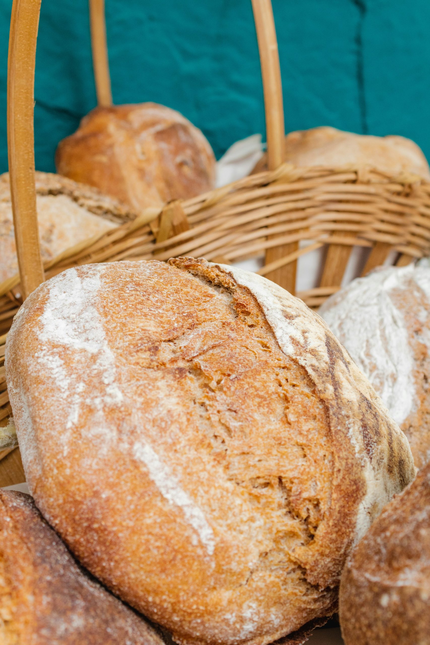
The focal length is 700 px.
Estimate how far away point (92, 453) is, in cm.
44.7
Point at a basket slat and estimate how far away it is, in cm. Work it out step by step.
Location: (335, 265)
Edge pixels: (327, 286), (343, 244)
Apparent size = √((343 − 327)² + (286 − 244)²) = 45 px
Real size ≈ 4.8 cm
Distance from the camera = focal length × real size ÷ apparent size = 700 × 4.8 ÷ 45 = 74.7 cm
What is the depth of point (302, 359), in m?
0.489
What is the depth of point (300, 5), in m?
1.031
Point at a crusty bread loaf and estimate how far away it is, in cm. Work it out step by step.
Location: (139, 155)
Edge pixels: (58, 146), (214, 165)
Apparent size = √((214 − 58)² + (165 − 146)²) = 157 px
Real size ≈ 19.5 cm
Distance from the camera = focal length × real size ÷ apparent size = 700 × 19.5 ÷ 157 = 86.9 cm
